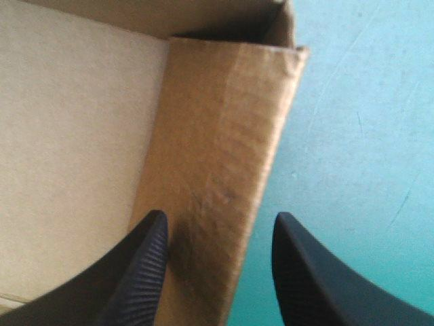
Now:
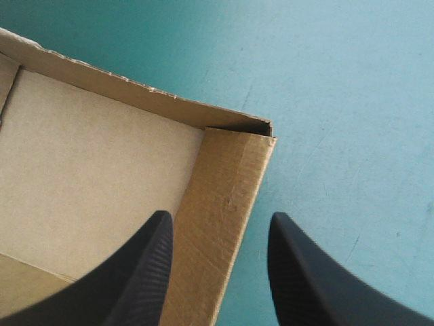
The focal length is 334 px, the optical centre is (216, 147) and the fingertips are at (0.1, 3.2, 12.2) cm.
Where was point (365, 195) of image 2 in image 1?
[424, 128]
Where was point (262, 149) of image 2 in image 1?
[267, 85]
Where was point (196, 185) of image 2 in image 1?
[157, 149]
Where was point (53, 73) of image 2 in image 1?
out of view
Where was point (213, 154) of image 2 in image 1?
[178, 92]
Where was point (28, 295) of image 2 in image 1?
out of view
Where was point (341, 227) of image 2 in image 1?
[383, 181]
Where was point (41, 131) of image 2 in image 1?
out of view
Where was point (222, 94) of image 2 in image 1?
out of view
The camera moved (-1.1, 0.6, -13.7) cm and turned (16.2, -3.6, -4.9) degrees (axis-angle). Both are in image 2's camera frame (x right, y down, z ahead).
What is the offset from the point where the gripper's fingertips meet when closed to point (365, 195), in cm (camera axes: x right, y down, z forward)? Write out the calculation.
In image 1: (424, 128)
Lens distortion: small
With the camera's turn undone = (424, 128) rotated by (-16.2, 3.6, 4.9) degrees = (459, 245)
Disparity in x = 459 - 365 = 94 px
Pixels from centre = 459 - 216 = 243 px
Depth = (focal length * move right - pixels from centre * move ahead) / disparity = (334 * (-1.1) - 243 * (-13.7)) / 94 = (-367.4 - (-3329.1)) / 94 = 2961.7 / 94 = 31.5 cm
Right of the camera ~ 13.9 cm
Down from the camera ~ 4.5 cm
From the fingertips = (right, down, depth) - fingertips = (13.9, 4.5, 31.5) - (0.1, 3.2, 12.2) = (13.8, 1.3, 19.3) cm
Between the fingers? no
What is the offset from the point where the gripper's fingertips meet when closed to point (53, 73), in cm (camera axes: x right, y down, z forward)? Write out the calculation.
In image 1: out of view, so can't triangulate
Depth ~ 29.8 cm
Right of the camera ~ -14.3 cm
Down from the camera ~ -6.5 cm
From the fingertips = (right, down, depth) - fingertips = (-14.3, -6.5, 29.8) - (0.1, 3.2, 12.2) = (-14.4, -9.7, 17.6) cm
Between the fingers? no
